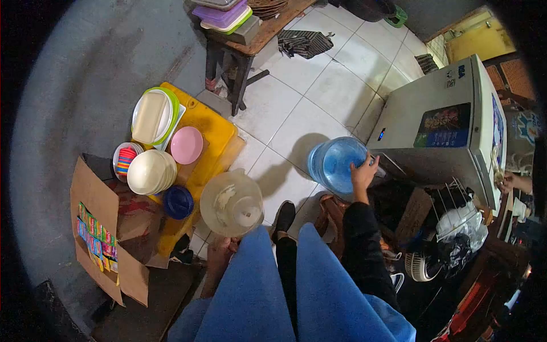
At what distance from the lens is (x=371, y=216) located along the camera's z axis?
0.434m

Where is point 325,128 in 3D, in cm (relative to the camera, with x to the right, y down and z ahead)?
(30.2, -31.1, 107.2)

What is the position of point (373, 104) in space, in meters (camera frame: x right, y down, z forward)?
(0.696, -0.526, 1.069)

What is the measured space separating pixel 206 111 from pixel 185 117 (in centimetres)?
8.9

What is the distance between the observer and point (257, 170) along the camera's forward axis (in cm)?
110.0

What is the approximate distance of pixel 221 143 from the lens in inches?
24.00

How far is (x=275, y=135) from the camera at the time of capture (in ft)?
3.504

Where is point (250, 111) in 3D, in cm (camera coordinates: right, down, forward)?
(-17.3, -41.3, 104.8)

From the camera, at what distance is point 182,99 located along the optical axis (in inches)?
22.69

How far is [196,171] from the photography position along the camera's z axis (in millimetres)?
627

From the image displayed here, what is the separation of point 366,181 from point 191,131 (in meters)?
0.637

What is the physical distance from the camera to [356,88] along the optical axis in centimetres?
104.4

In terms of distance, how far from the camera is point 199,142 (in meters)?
0.575

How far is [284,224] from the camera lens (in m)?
1.107

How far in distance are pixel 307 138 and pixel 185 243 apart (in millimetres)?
1103

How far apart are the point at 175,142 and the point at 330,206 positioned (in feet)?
2.731

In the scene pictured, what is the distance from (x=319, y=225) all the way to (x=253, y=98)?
0.870 metres

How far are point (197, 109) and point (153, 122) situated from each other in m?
0.180
